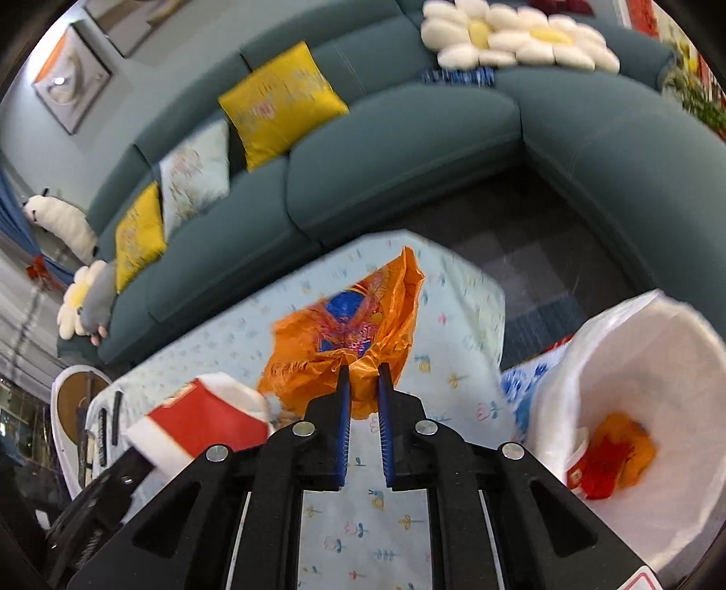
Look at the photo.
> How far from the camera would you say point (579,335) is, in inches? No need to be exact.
about 7in
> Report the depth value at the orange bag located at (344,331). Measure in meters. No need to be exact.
about 0.15m
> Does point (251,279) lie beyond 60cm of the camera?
yep
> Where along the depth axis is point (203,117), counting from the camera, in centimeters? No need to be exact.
about 91cm
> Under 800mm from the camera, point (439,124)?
yep
